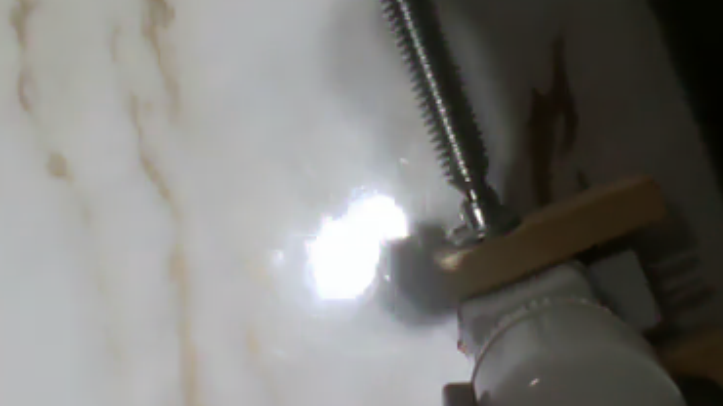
The depth at the spot at (38, 194) is 0.315 m.
The spot at (188, 161) appears at a camera distance of 0.310 m.
The distance from the camera to the spot at (698, 162) is 0.294 m.
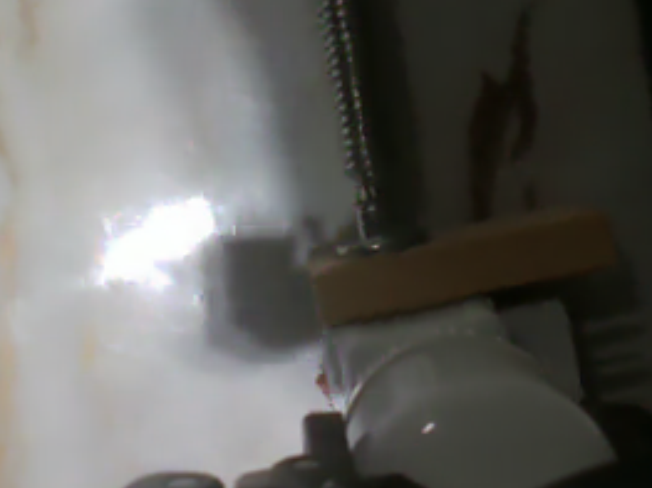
The depth at the spot at (65, 191) is 0.299 m.
The spot at (13, 152) appears at a camera distance of 0.298 m.
The distance from the camera to the spot at (11, 348) is 0.305 m.
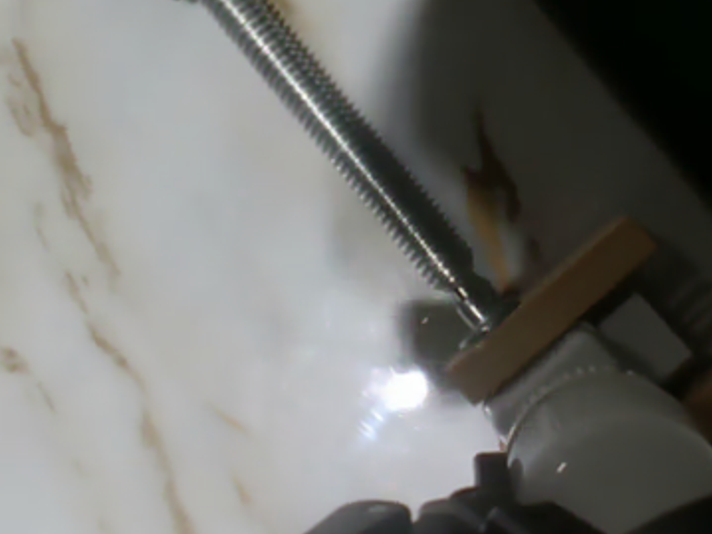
The depth at the spot at (131, 30) is 0.313 m.
The spot at (542, 173) appears at a camera distance of 0.296 m.
The distance from the camera to the spot at (647, 495) is 0.172 m.
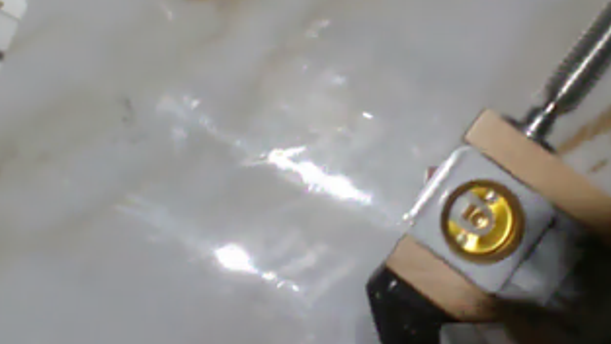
The depth at the spot at (127, 65) is 0.375 m.
The spot at (395, 75) appears at a camera distance of 0.361 m.
The distance from the camera to the spot at (604, 77) is 0.351 m.
